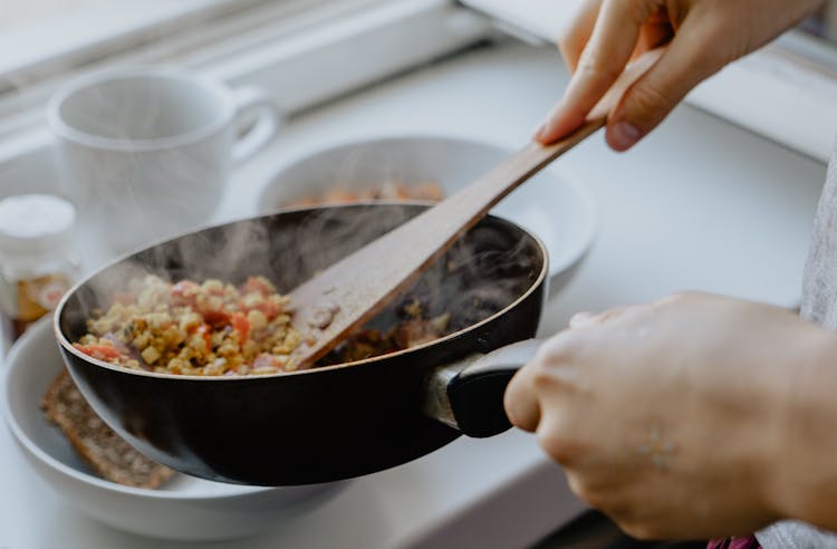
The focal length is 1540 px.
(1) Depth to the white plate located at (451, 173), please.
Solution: about 93 cm
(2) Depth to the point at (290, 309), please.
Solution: about 72 cm
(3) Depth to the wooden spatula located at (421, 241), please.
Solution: about 70 cm
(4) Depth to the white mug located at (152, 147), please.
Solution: about 81 cm
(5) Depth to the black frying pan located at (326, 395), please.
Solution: about 60 cm
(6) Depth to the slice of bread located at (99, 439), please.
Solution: about 74 cm
